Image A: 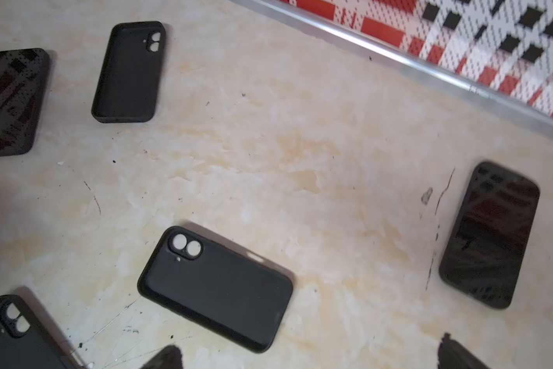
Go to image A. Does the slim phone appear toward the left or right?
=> right
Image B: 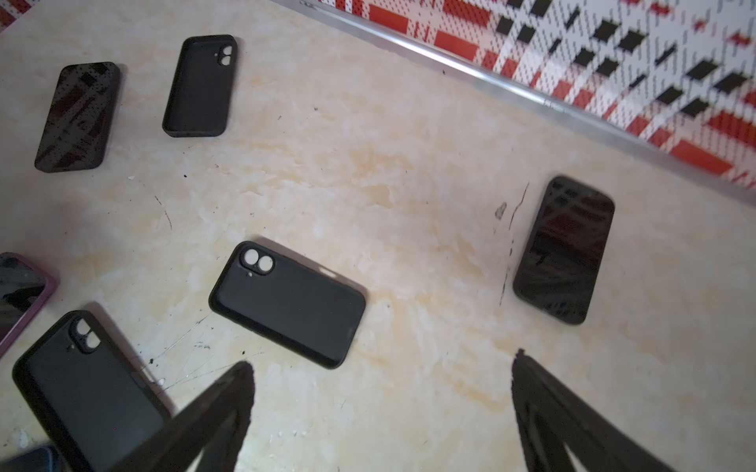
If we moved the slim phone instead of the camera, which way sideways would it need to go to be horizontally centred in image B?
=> left
